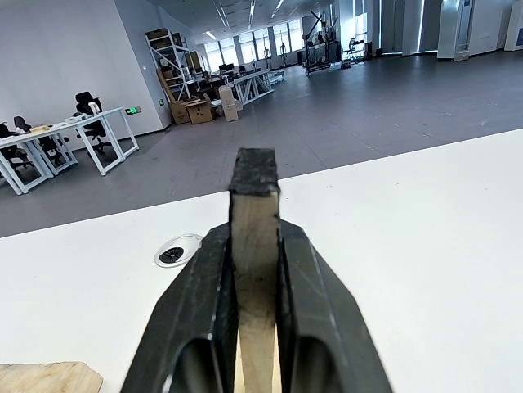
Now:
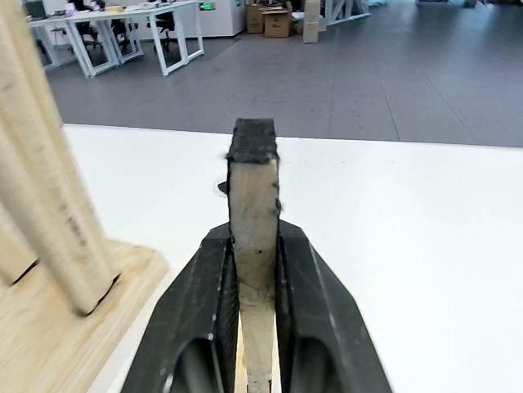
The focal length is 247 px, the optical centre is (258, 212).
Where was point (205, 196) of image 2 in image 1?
[145, 275]
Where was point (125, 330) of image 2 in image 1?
out of view
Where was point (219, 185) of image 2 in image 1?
[160, 256]
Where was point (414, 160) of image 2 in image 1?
[346, 178]
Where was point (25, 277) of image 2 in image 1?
out of view
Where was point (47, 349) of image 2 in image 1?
out of view
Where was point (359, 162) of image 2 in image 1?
[299, 193]
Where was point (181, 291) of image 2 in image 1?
on the gripper
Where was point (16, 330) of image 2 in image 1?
out of view
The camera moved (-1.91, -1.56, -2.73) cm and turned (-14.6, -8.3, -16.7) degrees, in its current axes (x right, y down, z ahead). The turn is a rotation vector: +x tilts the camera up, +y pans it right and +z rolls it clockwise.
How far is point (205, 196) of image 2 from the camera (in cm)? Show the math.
Same point in image 1: (145, 275)
Lens distortion: small
Corrected for the turn = (145, 275) rotated by (14.6, 8.3, 16.7) degrees = (184, 182)
Disparity in x = 184 - 205 = -21 px
Pixels from centre = 184 - 258 = -74 px
Depth = (focal length · move right - pixels from centre · move ahead) / disparity = (247 · (-1.91) - (-74) · (-2.73)) / (-21) = (-471.77 - 202.02) / (-21) = -673.79 / (-21) = 32.1 cm
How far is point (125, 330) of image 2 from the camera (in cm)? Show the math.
Same point in image 1: out of view, so can't triangulate
Depth by eye ≈ 19.3 cm
